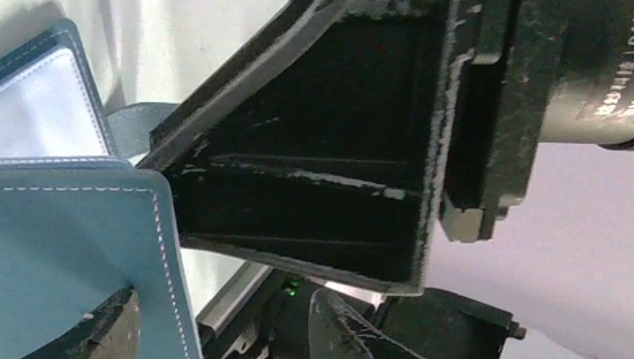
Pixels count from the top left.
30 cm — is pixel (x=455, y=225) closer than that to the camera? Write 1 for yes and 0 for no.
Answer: 1
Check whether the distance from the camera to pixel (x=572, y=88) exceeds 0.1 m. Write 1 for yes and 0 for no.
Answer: 1
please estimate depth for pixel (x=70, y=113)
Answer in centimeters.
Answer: Pixel (x=70, y=113) sits about 19 cm away.
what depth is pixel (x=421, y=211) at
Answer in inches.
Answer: Pixel (x=421, y=211) sits about 5 in away.
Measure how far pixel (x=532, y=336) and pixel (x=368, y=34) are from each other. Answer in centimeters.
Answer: Close to 27 cm.
